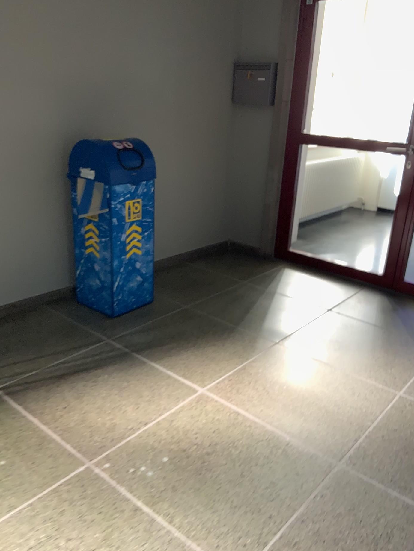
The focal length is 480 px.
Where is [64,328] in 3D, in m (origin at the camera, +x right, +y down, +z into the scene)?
(-0.86, 0.32, 2.90)

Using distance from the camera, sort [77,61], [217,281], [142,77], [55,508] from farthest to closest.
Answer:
[217,281]
[142,77]
[77,61]
[55,508]

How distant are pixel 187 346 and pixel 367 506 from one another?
1317 mm

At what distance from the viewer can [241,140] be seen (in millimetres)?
4250

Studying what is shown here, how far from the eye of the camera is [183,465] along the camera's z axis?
6.23 ft

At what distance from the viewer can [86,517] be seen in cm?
165

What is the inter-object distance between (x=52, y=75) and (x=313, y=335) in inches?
87.3

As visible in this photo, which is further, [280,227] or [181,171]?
[280,227]

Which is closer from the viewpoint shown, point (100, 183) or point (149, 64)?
point (100, 183)

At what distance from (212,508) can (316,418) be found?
72cm

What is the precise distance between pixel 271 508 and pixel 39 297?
2.10 meters

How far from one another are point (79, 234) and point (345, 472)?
80.8 inches

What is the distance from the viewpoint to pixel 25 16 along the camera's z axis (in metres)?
2.65

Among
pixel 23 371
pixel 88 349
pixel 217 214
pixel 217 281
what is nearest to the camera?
pixel 23 371

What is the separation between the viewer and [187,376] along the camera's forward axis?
2510 millimetres

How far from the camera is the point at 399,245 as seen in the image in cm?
361

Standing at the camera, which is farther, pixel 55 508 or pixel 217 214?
pixel 217 214

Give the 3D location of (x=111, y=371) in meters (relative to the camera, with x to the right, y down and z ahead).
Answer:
(-0.50, 0.50, 2.51)

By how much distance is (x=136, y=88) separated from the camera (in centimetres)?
336

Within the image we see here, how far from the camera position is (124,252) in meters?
2.96

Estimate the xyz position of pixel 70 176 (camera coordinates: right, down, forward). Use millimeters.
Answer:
(-838, -612, 2975)

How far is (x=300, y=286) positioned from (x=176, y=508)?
2334 mm

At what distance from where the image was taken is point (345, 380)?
8.30ft
